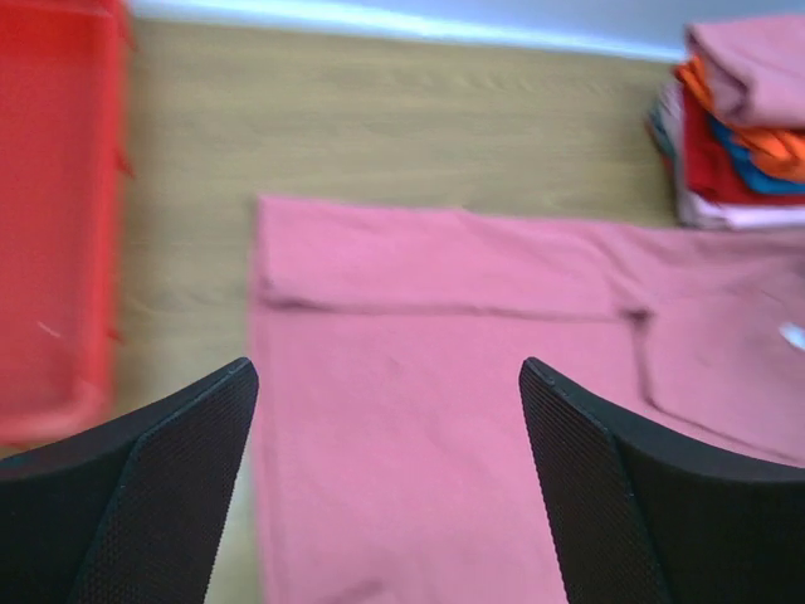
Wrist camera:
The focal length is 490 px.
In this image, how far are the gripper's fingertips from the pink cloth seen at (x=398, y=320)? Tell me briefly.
The distance from the fingertips to the pink cloth seen at (x=398, y=320) is 26.6 centimeters.
